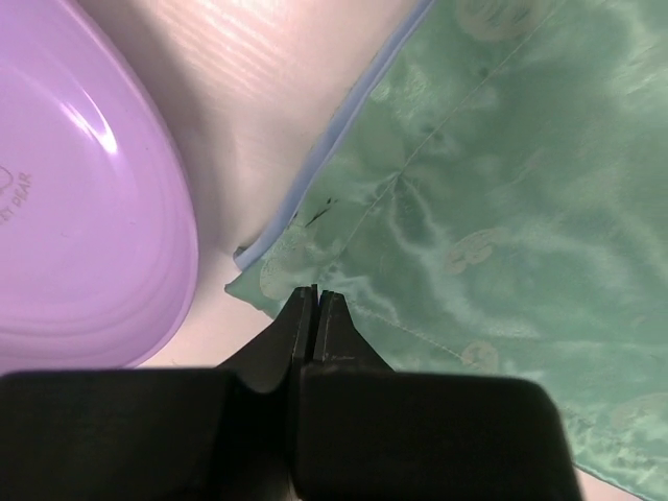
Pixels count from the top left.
Prompt: Depth to the purple plate located at (73, 188), please.
a: 97 millimetres
b: 435 millimetres
c: 263 millimetres
d: 160 millimetres
Response: d

Prompt: If I'm looking through this camera, how far away is pixel (541, 280)?
a: 183 millimetres
b: 85 millimetres
Response: a

Prompt: Seen from the camera, which is farther off, pixel (556, 109) or pixel (663, 228)?
a: pixel (556, 109)
b: pixel (663, 228)
Response: b

Prompt: Out of pixel (296, 102) and pixel (152, 347), which one is the farther away?
a: pixel (152, 347)
b: pixel (296, 102)
Response: a

